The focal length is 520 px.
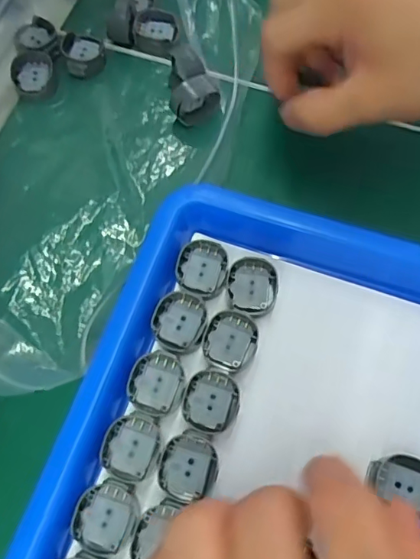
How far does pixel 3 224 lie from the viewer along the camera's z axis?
0.279 m

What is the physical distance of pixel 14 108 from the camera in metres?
0.317

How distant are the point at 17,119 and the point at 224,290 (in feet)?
0.557

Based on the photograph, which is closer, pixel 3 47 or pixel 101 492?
pixel 101 492

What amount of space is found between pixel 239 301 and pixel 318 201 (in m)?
0.117

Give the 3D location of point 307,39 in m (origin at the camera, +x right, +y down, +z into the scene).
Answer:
(0.046, -0.113, 0.242)

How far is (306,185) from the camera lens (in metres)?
0.334

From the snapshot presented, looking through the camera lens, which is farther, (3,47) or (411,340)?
(3,47)

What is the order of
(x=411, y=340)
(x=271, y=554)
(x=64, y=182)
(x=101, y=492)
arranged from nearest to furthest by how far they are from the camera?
(x=271, y=554) → (x=101, y=492) → (x=411, y=340) → (x=64, y=182)

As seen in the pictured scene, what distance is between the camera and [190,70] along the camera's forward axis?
0.998 feet

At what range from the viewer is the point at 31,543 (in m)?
0.219

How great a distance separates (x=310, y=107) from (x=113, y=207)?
11.7cm

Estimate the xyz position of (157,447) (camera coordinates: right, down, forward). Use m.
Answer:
(-0.023, 0.074, 0.231)

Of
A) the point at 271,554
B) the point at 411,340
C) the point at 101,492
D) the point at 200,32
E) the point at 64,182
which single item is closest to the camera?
the point at 271,554

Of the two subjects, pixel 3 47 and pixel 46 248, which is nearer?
pixel 46 248

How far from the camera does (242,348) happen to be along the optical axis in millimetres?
247

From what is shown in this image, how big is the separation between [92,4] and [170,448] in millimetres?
305

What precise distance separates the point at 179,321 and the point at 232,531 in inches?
4.57

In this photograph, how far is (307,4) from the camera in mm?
242

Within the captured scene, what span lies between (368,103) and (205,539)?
197mm

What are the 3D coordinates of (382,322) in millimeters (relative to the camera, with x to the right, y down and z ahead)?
(85, 21, 255)

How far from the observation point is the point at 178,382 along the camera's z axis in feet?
0.787

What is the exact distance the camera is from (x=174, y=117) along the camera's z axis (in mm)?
311
